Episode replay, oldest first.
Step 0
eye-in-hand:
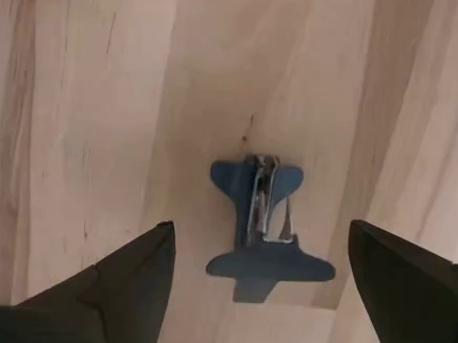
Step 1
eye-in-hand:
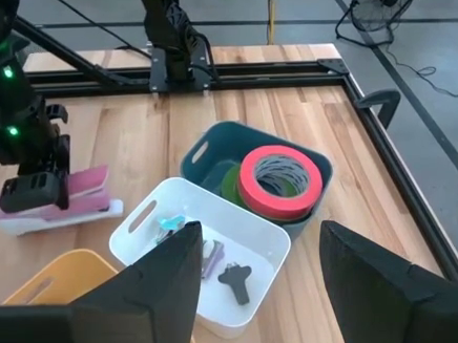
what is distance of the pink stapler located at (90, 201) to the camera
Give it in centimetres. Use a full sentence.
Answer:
The pink stapler located at (90, 201) appears at a camera distance of 47.6 cm.
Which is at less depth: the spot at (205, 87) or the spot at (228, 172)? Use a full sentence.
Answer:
Measured from the camera, the closer of the spot at (205, 87) and the spot at (228, 172) is the spot at (228, 172).
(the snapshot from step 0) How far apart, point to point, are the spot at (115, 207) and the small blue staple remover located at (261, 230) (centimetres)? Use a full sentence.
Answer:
Measured in 3D, the distance from the spot at (115, 207) to the small blue staple remover located at (261, 230) is 5.9 cm.
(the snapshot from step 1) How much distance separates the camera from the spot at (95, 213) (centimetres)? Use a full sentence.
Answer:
The estimated depth of the spot at (95, 213) from the camera is 49.7 cm.
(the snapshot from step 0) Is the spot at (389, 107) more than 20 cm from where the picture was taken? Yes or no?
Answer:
No.
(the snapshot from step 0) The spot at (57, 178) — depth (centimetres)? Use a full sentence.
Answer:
Looking through the camera, the spot at (57, 178) is about 13.2 cm away.
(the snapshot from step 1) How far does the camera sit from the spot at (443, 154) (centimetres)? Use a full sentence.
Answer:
By my estimate, the spot at (443, 154) is 186.7 cm from the camera.
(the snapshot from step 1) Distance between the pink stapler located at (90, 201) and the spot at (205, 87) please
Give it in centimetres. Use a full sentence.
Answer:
The pink stapler located at (90, 201) and the spot at (205, 87) sit about 36.0 cm from each other.
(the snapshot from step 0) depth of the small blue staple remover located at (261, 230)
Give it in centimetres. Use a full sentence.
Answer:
The small blue staple remover located at (261, 230) has a depth from the camera of 13.5 cm.
